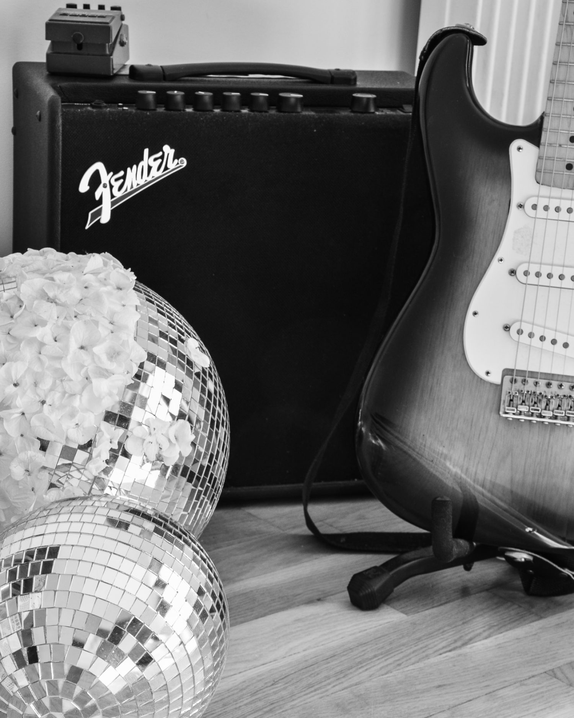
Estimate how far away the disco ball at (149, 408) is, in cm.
156.4
